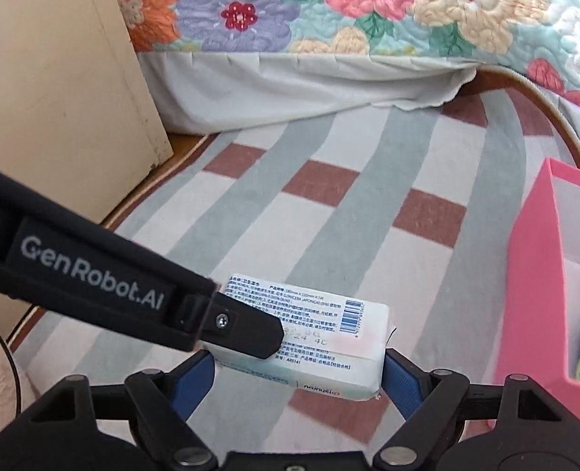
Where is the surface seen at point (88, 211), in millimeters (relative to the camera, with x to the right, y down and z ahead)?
(-263, -38, 401)

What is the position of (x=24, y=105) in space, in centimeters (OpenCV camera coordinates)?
(-28.6, -15.2, 27.8)

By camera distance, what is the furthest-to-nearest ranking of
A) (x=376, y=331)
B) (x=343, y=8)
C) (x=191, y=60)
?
(x=191, y=60) > (x=343, y=8) > (x=376, y=331)

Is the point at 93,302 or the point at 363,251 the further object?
the point at 363,251

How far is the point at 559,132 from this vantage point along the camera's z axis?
0.288m

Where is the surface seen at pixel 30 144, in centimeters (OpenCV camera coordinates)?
(-28.7, -11.2, 29.9)

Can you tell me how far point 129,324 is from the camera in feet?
0.210

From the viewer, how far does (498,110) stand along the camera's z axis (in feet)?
1.246

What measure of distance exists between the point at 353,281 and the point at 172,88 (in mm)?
395

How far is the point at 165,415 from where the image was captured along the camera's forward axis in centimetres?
6.5

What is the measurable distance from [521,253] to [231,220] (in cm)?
29.9

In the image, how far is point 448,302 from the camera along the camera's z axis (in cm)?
28.3

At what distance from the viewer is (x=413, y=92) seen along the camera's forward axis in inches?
16.90

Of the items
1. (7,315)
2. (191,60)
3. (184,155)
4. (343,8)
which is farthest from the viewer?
(184,155)

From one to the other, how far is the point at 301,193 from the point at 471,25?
27.9 cm

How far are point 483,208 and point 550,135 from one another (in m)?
0.126

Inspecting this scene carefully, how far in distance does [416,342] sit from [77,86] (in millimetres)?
451

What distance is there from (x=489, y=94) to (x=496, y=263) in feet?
0.791

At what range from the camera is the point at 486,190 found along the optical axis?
0.367 metres

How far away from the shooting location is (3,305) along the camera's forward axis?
30.6 cm

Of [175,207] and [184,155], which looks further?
[184,155]

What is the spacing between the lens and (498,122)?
0.388 m
